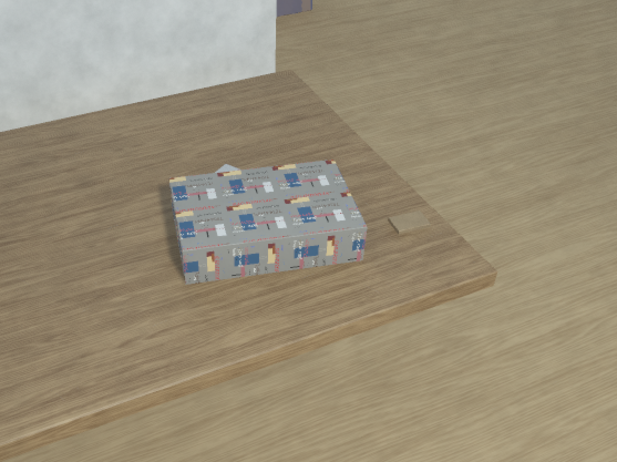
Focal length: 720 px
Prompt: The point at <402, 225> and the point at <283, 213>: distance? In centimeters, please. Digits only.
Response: 18

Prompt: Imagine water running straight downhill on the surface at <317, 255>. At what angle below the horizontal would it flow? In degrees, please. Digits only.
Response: 90

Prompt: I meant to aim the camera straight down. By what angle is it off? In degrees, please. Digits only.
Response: 50

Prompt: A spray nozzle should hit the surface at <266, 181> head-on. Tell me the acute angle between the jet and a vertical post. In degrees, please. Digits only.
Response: 0

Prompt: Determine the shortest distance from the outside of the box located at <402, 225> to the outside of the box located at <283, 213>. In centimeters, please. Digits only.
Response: 6

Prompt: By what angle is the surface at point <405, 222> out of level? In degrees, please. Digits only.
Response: 0

